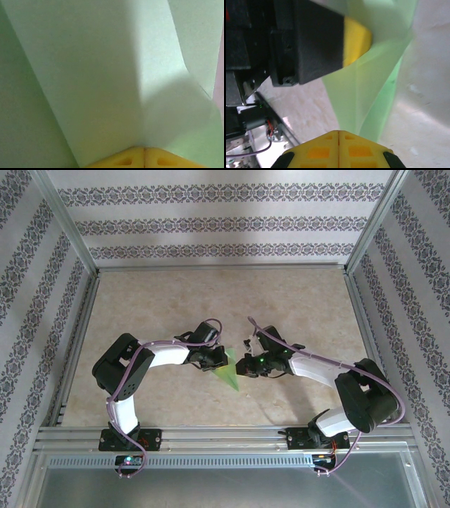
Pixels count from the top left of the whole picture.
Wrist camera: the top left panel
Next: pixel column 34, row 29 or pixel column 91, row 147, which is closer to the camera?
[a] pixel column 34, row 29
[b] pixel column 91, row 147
a
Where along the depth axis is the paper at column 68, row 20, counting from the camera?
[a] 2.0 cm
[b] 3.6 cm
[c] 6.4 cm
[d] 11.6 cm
c
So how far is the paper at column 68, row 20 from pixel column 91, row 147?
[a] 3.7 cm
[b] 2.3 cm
a
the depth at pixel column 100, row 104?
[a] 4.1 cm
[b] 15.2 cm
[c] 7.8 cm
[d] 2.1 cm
c
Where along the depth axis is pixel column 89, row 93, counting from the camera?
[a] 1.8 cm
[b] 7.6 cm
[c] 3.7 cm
b
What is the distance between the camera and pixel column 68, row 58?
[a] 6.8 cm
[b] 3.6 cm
a
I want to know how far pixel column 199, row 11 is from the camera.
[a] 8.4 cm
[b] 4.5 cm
a
